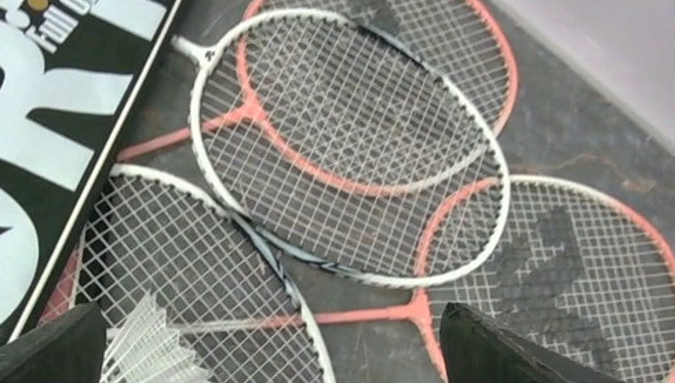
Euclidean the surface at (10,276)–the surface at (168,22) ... 7.6 in.
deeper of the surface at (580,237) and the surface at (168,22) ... The surface at (580,237).
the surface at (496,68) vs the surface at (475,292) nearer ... The surface at (475,292).
